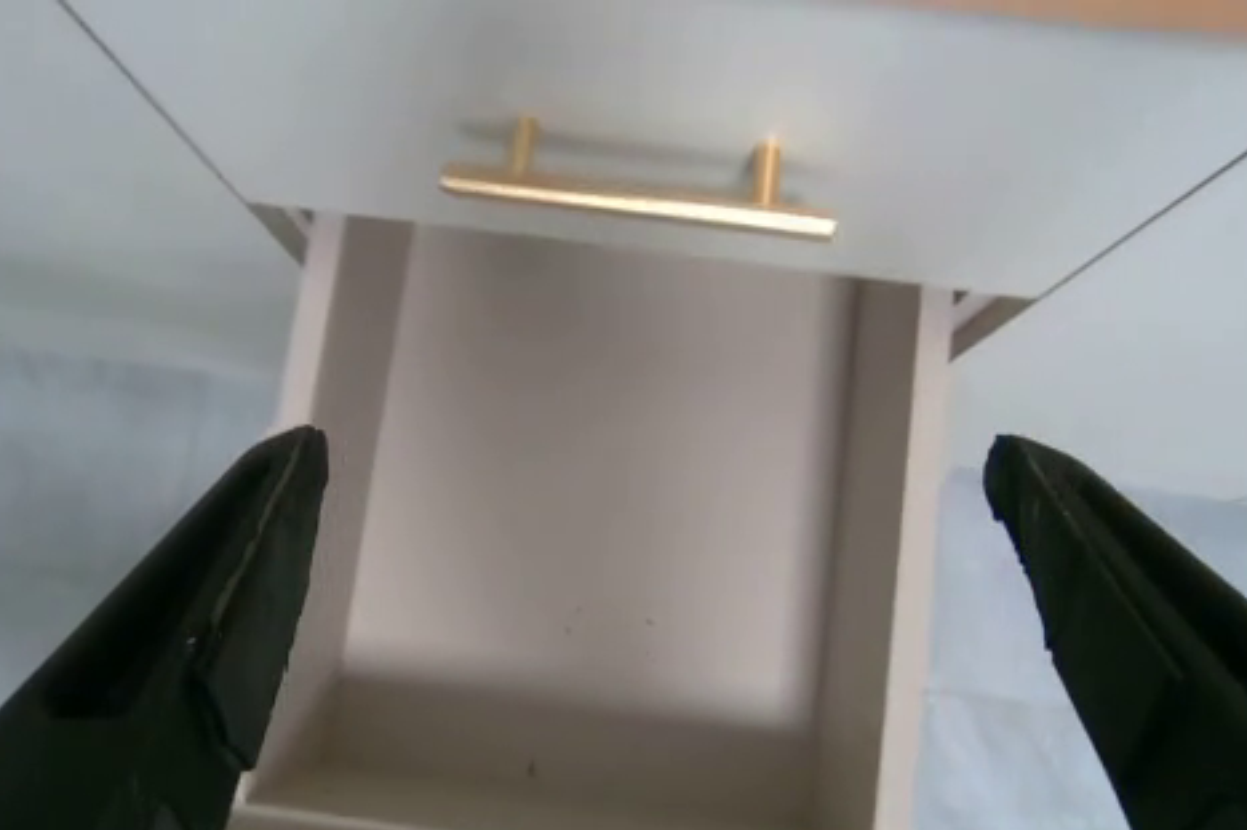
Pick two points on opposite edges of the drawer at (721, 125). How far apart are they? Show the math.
Real size ≈ 37.5 cm
Endpoints: (123, 62), (1201, 176)
Size in pixels = √((1201 - 123)² + (176 - 62)²) = 1084 px
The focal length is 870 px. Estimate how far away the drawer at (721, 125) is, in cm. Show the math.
Distance = focal length · real size / size in pixels = 870 · 37.5 / 1084 = 30.1 cm
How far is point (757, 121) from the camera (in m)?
0.293
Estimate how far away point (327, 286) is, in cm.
45.7
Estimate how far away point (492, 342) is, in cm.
58.0
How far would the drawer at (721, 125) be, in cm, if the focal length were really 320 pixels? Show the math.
Distance = focal length · real size / size in pixels = 320 · 37.5 / 1084 = 11.1 cm
